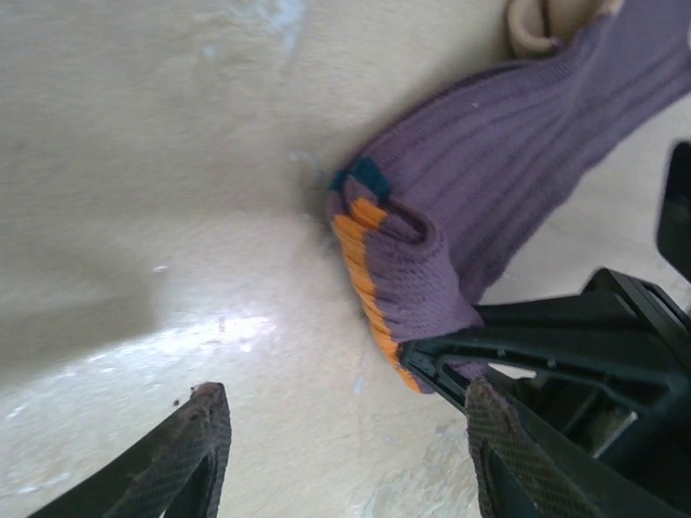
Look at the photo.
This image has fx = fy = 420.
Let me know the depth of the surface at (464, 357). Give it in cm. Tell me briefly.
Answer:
Around 14 cm.
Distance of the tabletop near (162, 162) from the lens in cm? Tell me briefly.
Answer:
The camera is 10 cm from the tabletop near (162, 162).
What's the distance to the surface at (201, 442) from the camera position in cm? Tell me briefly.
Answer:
It's roughly 8 cm from the lens.
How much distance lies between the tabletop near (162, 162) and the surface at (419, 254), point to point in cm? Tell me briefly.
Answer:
I'd say 7 cm.
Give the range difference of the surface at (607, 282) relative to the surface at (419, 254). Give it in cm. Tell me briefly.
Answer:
5 cm behind.
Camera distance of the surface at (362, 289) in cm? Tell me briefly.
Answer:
About 13 cm from the camera.
